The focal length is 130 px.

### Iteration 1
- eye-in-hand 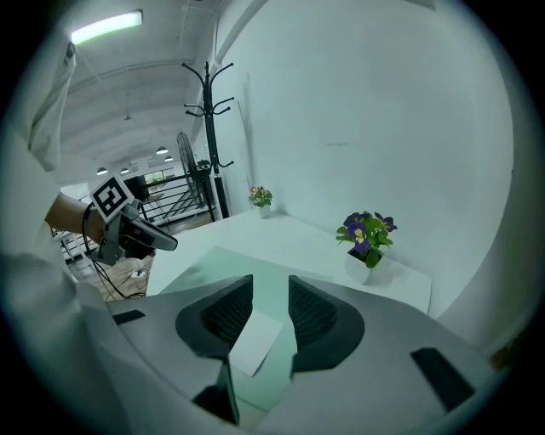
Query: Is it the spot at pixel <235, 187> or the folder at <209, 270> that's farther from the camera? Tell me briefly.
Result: The spot at pixel <235, 187> lies farther out.
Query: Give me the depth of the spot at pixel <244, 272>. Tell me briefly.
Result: That's 317 millimeters.
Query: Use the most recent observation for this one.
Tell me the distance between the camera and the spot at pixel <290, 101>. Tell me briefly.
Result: 416 millimeters, roughly.

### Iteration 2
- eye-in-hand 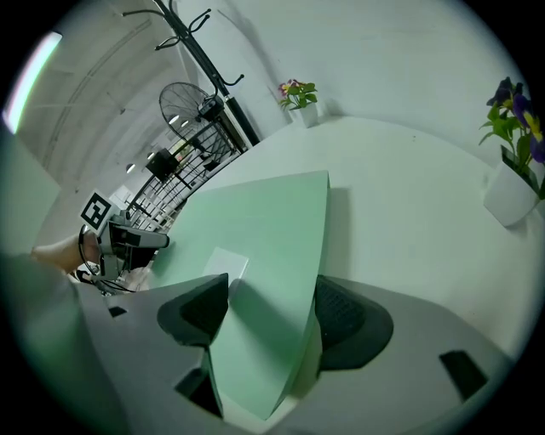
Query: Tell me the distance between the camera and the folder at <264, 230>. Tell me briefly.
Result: About 116 millimeters.
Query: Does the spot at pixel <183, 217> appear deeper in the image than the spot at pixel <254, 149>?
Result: no
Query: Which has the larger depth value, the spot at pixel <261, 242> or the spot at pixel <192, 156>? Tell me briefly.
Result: I'd go with the spot at pixel <192, 156>.
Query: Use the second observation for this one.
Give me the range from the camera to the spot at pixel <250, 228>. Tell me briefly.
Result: Roughly 121 millimeters from the viewpoint.
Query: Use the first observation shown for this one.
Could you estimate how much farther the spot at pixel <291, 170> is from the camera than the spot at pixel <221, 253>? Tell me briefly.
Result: The spot at pixel <291, 170> is farther by 133 millimeters.
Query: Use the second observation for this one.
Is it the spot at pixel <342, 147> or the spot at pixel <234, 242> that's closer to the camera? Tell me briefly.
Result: Pretty sure it's the spot at pixel <234, 242>.
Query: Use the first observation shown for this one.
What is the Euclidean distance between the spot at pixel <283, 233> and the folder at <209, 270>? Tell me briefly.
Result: Roughly 284 millimeters.
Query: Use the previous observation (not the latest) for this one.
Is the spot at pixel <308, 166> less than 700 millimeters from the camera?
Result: yes
